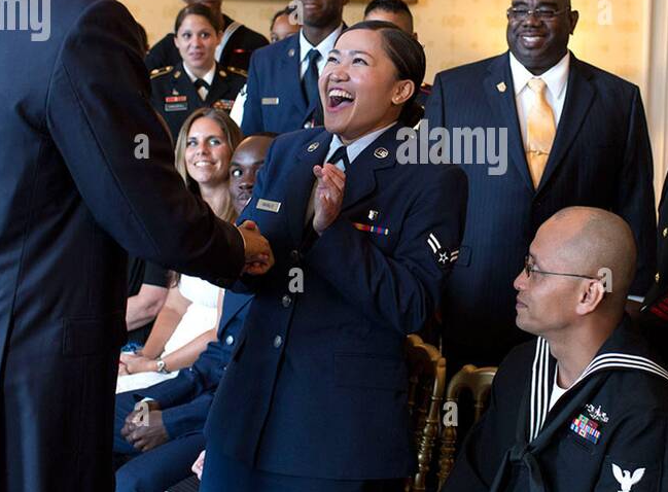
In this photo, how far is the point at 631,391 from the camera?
263 centimetres

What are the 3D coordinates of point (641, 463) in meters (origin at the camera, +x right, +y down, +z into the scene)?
(0.60, 0.43, 2.56)

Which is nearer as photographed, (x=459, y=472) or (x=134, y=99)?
(x=134, y=99)

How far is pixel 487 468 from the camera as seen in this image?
115 inches

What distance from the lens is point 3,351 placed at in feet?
7.44

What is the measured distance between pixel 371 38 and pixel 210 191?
185cm

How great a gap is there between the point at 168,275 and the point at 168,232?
2497 mm

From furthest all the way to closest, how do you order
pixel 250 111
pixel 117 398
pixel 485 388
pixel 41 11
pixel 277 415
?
pixel 250 111 → pixel 117 398 → pixel 485 388 → pixel 277 415 → pixel 41 11

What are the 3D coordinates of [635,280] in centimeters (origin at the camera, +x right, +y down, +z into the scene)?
(98, 11, 424)

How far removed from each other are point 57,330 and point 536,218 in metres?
2.42

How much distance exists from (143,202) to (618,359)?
106cm

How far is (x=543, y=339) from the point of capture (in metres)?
2.92

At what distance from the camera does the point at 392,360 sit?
278cm

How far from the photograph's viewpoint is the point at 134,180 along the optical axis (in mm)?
2233

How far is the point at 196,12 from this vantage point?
639 centimetres

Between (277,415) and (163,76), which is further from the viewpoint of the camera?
(163,76)

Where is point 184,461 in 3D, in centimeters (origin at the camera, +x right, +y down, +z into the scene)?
(-42, 61, 382)

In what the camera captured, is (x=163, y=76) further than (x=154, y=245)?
Yes

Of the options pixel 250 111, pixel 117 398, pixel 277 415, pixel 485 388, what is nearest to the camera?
pixel 277 415

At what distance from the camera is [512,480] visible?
111 inches

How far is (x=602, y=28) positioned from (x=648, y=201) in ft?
14.2

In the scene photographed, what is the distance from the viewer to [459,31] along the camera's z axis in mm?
8361

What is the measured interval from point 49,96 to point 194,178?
270 centimetres
